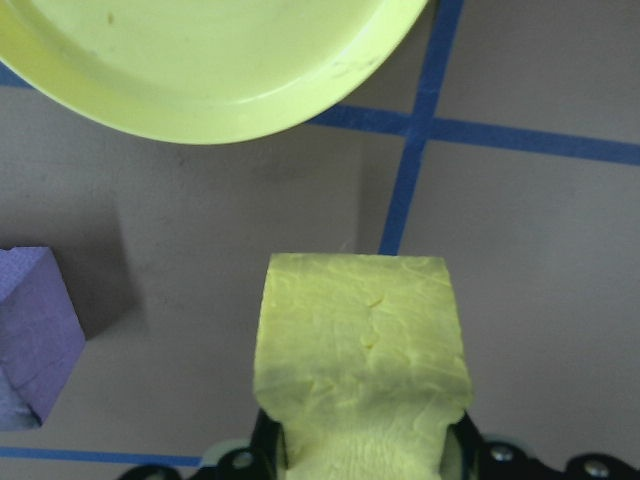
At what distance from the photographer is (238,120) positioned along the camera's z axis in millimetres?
184

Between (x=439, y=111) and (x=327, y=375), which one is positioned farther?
(x=439, y=111)

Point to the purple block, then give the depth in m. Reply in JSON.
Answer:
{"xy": [31, 340], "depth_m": 0.205}

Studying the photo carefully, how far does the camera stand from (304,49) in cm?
18.1

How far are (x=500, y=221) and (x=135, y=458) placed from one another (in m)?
0.272

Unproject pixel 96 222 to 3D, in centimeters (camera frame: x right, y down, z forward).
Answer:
(-10.8, -0.8, 21.9)

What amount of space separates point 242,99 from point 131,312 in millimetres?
132

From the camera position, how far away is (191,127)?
0.183 meters

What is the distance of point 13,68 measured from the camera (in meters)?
0.163

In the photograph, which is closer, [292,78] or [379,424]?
[379,424]

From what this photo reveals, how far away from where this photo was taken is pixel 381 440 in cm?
13.1

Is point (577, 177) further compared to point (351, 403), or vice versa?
point (577, 177)

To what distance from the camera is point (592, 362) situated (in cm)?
28.2

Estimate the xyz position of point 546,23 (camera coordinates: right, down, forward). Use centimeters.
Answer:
(9.0, -8.7, 18.5)

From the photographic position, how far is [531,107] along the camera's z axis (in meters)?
0.202

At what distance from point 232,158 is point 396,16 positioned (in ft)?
0.295

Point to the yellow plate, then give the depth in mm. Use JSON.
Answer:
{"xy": [200, 60], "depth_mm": 183}

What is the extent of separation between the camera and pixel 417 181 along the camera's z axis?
0.712 feet

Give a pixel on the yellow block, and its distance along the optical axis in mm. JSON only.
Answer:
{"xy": [361, 351], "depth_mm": 127}

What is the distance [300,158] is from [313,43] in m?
0.050
